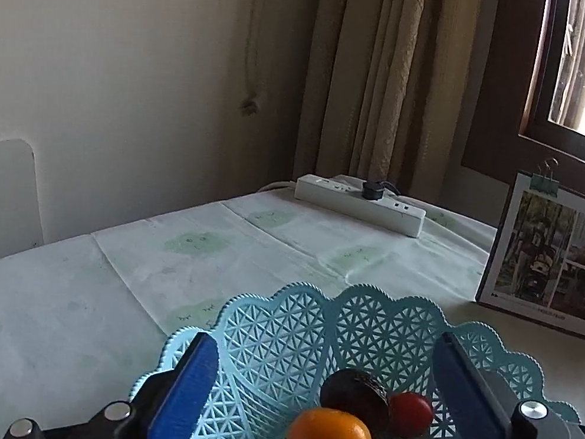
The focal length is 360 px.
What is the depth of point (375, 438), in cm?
18.6
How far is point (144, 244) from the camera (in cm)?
33.2
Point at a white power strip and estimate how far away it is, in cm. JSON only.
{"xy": [390, 213], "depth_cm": 48.1}
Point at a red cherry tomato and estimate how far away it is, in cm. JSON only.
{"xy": [413, 413], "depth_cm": 18.4}
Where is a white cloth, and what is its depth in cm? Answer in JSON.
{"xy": [49, 333], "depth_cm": 19.7}
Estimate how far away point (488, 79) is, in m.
0.717
